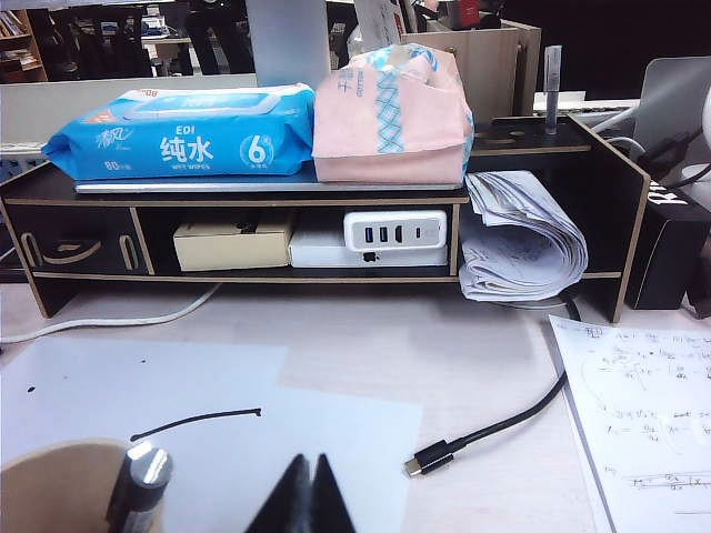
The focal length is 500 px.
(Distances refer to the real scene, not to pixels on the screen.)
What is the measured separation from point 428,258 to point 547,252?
0.089 m

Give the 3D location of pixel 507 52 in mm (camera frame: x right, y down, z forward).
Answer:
(148, -216, 517)

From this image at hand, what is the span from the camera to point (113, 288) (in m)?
0.483

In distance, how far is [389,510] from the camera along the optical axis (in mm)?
264

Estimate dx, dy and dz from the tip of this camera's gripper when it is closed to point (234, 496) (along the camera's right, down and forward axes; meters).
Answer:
(-0.060, 0.088, 0.179)

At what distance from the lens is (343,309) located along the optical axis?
1.428 feet

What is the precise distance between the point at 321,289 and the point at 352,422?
0.168 meters

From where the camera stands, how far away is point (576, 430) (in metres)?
0.306

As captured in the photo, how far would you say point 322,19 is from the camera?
1.490 ft

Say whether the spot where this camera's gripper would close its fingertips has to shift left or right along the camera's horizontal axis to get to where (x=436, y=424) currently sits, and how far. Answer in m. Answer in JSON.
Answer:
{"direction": "right", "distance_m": 0.055}

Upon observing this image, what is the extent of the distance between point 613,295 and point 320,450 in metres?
0.254

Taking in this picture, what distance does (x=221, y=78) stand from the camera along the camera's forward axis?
0.566 m

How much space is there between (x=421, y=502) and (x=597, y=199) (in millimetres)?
287

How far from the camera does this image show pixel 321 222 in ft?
1.449

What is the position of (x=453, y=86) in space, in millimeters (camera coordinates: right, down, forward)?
(72, -139, 395)

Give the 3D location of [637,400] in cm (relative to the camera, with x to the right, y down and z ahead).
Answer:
(17.6, 8.7, 32.5)

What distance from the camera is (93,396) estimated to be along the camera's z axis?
351 millimetres

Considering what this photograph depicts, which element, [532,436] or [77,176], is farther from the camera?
[77,176]

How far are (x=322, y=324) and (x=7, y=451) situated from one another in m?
0.224

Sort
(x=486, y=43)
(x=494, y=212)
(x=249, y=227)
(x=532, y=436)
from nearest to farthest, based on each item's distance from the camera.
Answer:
(x=532, y=436)
(x=494, y=212)
(x=249, y=227)
(x=486, y=43)

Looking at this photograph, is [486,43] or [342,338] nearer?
[342,338]

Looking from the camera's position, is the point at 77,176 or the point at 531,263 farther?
the point at 77,176

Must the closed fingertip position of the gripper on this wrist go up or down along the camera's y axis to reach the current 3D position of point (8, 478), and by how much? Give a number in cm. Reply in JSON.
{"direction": "down", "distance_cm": 4.0}

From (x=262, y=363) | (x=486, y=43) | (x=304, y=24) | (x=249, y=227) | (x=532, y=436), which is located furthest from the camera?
(x=486, y=43)

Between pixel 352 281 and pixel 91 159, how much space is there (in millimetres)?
217

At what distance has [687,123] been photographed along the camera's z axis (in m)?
0.542

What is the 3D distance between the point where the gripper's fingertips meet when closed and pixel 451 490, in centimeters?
20.4
